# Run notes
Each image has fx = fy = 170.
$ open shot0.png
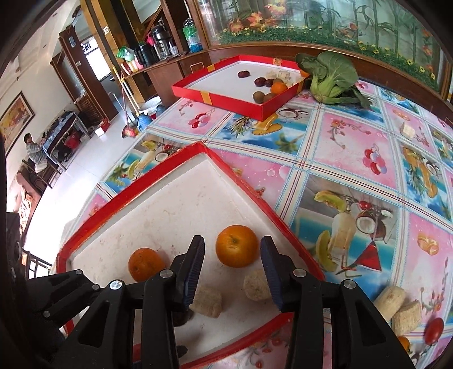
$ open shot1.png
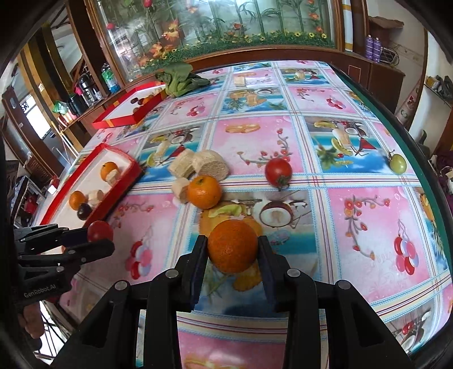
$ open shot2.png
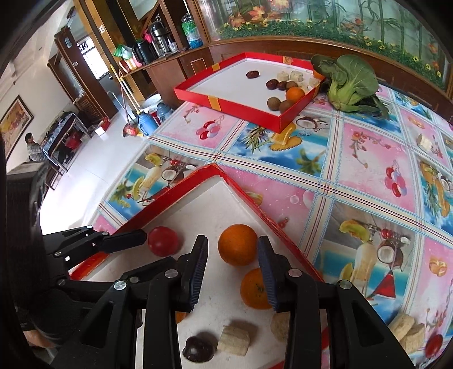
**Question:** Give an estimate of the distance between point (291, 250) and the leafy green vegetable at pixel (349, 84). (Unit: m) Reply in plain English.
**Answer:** It comes to 0.264 m.

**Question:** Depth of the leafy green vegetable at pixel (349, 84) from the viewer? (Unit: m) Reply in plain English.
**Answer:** About 0.184 m from the camera.

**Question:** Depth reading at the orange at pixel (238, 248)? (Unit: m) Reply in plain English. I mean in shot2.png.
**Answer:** The orange at pixel (238, 248) sits about 0.129 m away.

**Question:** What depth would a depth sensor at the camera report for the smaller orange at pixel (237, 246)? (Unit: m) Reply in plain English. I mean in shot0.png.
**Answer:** Close to 0.128 m.

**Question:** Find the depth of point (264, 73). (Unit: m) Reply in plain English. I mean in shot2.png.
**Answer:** I'd estimate 0.325 m.

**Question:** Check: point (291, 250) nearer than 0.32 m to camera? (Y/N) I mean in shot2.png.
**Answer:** Y

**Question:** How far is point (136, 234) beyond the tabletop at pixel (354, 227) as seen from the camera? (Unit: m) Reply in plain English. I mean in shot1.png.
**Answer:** Something like 0.045 m.

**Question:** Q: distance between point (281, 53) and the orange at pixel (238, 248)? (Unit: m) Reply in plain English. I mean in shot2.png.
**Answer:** ~1.186 m

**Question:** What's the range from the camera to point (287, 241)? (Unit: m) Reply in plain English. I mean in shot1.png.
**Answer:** Estimated at 0.148 m.

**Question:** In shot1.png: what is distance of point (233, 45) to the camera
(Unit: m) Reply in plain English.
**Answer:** The depth is 0.912 m.

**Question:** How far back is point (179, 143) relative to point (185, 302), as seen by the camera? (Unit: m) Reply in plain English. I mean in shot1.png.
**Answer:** Looks like 0.207 m.

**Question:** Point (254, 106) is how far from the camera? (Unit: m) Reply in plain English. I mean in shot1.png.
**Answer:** 0.297 m or so.

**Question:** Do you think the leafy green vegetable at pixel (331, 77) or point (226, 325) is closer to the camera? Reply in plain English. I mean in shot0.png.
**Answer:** Point (226, 325) is the nearer one.

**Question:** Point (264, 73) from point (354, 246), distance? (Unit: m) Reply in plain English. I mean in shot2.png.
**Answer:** Estimated: 0.385 m.

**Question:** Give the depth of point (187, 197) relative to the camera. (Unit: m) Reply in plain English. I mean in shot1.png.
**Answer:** Point (187, 197) sits about 0.186 m away.

